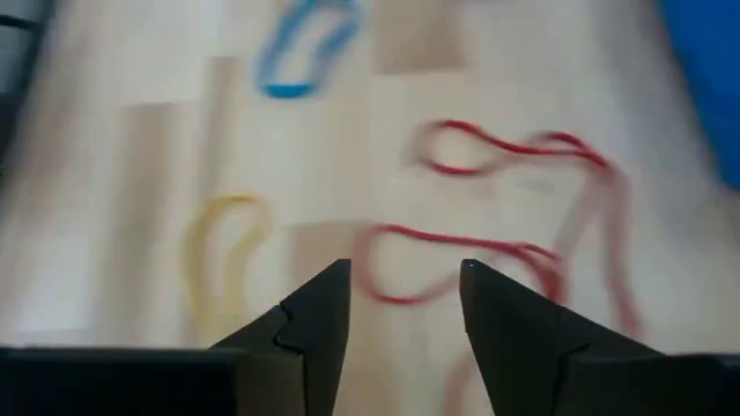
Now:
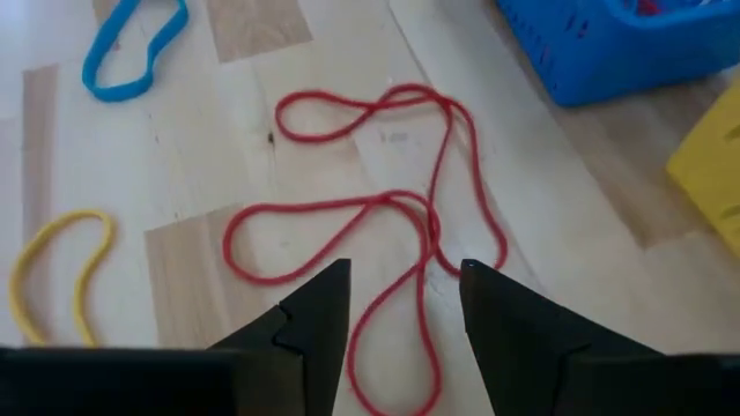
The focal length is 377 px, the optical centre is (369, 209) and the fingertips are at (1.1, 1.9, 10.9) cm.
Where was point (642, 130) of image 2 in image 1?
out of view
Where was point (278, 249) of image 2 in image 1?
[403, 271]
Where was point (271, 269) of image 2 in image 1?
[392, 289]
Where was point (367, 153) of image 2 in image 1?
[503, 197]
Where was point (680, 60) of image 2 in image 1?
out of view
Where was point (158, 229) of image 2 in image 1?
[302, 226]
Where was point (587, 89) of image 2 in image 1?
out of view
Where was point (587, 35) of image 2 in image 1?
out of view
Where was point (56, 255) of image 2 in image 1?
[217, 232]
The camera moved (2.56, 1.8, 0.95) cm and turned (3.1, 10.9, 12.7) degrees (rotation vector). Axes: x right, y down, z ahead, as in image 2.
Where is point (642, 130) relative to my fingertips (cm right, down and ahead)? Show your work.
In image 1: out of view, so can't triangulate
Depth ~ 16.4 cm
Right of the camera = (x - centre x) * depth / focal length = (642 - 369) * 16.4 / 377 = 11.9 cm
Down from the camera = (y - centre y) * depth / focal length = (130 - 209) * 16.4 / 377 = -3.4 cm
From the fingertips = (right, down, depth) - fingertips = (11.9, -3.4, 16.4) - (1.1, 1.9, 10.9) = (10.8, -5.3, 5.5) cm
Would the fingertips close on that exact spot? no
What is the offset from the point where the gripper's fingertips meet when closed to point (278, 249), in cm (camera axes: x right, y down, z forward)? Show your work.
In image 1: (403, 271)
Lens distortion: small
Corrected for the turn = (403, 271) rotated by (-3.1, -10.9, -12.7) degrees = (347, 291)
Disparity in x = 347 - 278 = 69 px
Pixels from centre = 347 - 369 = -22 px
Depth = (focal length * move right - pixels from centre * move ahead) / disparity = (377 * 2.56 - (-22) * 0.95) / 69 = (965.12 - (-20.9)) / 69 = 986.02 / 69 = 14.3 cm
Right of the camera = (x - centre x) * depth / focal length = (278 - 369) * 14.3 / 377 = -3.5 cm
Down from the camera = (y - centre y) * depth / focal length = (249 - 209) * 14.3 / 377 = 1.5 cm
From the fingertips = (right, down, depth) - fingertips = (-3.5, 1.5, 14.3) - (1.1, 1.9, 10.9) = (-4.6, -0.4, 3.4) cm
Would the fingertips close on that exact spot? no
